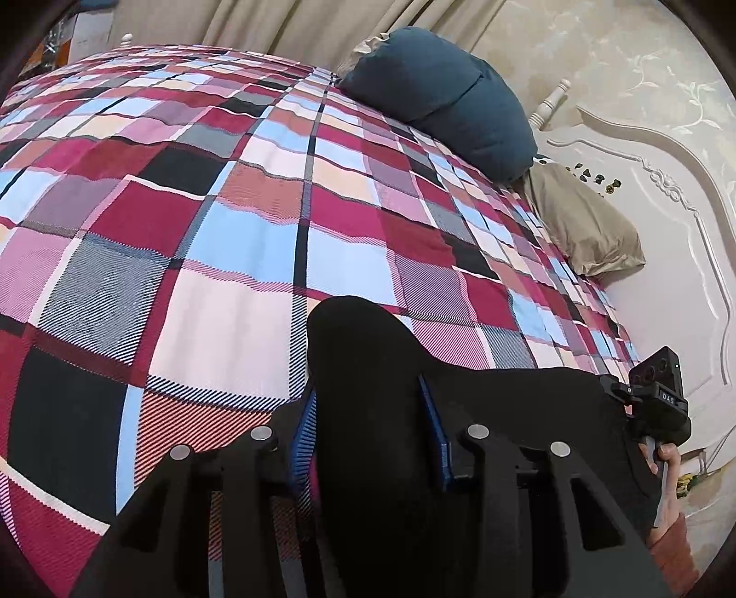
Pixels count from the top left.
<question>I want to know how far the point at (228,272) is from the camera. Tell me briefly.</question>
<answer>Looking through the camera, the point at (228,272) is about 0.125 metres away.</answer>
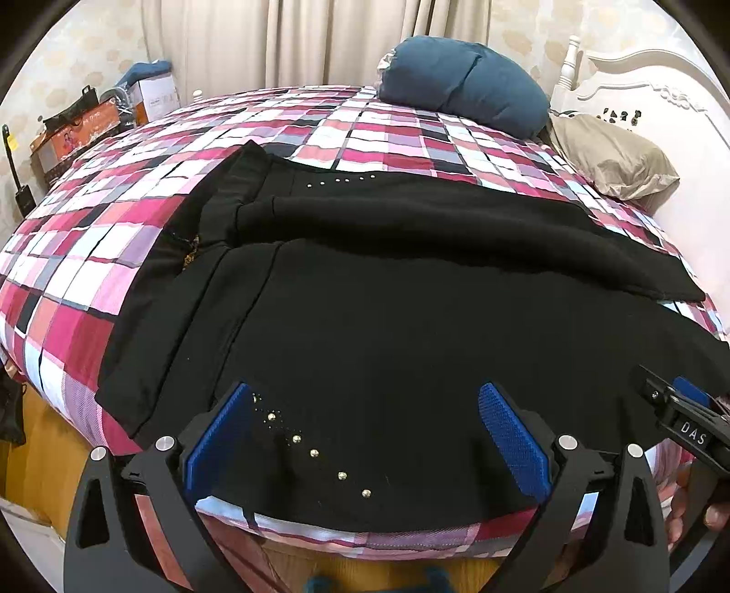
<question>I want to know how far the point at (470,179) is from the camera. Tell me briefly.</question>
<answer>Looking through the camera, the point at (470,179) is about 0.348 metres away.</answer>
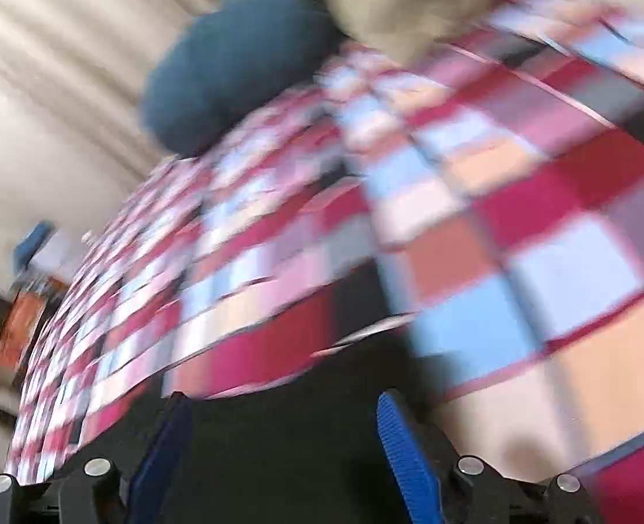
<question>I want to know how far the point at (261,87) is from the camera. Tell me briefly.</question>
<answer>Looking through the camera, the point at (261,87) is about 0.673 metres away.</answer>
